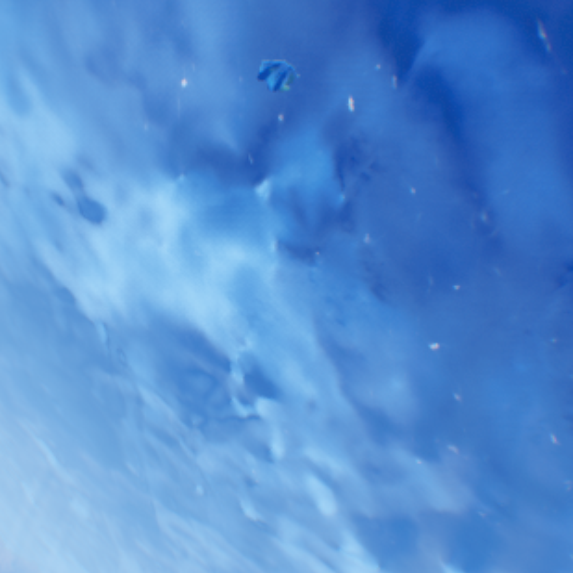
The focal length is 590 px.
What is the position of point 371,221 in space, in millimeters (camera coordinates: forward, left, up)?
(9548, -1236, 1024)

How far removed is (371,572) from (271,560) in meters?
4.58

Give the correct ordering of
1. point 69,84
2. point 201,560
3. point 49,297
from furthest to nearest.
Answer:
point 201,560, point 49,297, point 69,84

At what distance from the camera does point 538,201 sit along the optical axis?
8.08m

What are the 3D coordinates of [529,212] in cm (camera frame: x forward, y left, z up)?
(823, -300, 97)

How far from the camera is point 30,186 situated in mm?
14193

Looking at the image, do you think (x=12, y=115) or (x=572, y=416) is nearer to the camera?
(x=572, y=416)

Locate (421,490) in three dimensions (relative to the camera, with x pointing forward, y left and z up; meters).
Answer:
(13.16, -2.64, -4.18)

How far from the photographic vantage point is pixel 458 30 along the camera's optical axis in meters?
7.24

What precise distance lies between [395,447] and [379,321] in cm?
333

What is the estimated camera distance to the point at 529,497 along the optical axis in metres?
11.6

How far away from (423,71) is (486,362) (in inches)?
188

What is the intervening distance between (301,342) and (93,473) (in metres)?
17.5

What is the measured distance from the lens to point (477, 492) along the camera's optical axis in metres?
12.2

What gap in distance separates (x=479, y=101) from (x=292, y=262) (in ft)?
14.5

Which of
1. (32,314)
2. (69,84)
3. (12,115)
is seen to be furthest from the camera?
(32,314)

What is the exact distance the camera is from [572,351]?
363 inches

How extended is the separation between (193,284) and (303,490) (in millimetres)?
6517

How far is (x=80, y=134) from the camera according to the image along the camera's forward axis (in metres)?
11.9

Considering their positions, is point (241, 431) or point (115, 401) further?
point (115, 401)

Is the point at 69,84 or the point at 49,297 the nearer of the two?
the point at 69,84

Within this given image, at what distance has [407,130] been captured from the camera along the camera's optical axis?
27.3ft

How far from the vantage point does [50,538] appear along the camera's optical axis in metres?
40.4
